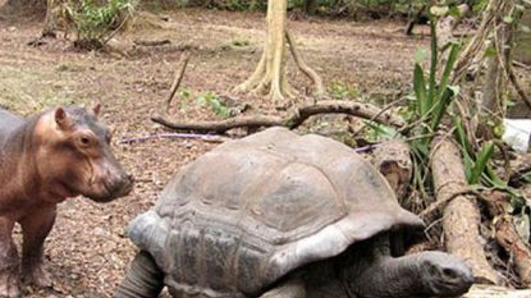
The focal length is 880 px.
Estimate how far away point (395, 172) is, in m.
5.012
